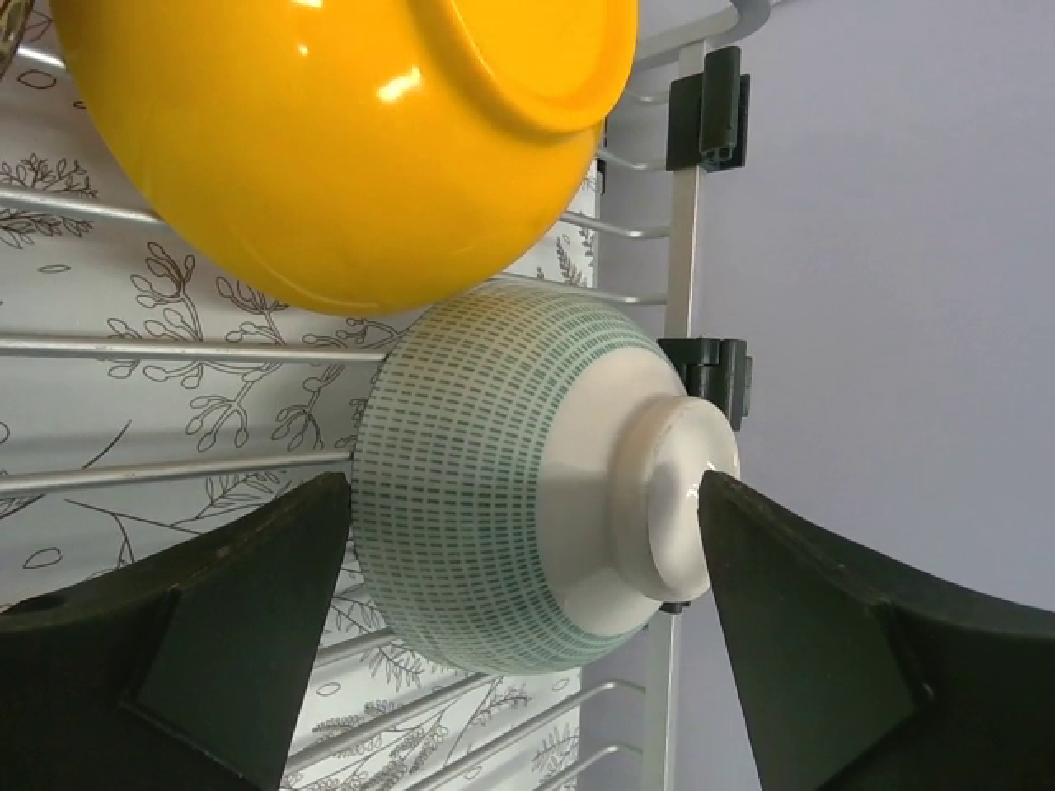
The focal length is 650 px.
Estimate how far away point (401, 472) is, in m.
0.140
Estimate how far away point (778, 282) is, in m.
0.276
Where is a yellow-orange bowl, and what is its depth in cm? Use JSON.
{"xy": [346, 132], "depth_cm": 9.8}
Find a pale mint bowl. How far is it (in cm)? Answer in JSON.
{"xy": [495, 528], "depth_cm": 13.5}
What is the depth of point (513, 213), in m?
0.122
